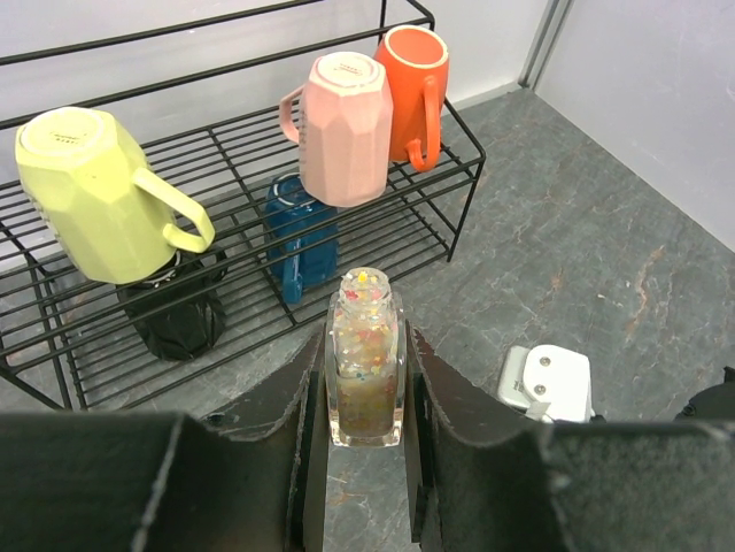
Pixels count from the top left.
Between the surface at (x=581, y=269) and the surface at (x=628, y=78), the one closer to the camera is the surface at (x=581, y=269).
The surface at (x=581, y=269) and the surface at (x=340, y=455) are 383 mm apart.
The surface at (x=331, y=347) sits 118 mm from the camera.
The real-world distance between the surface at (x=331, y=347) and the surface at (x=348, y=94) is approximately 268 mm.
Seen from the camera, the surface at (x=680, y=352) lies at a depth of 525 mm.
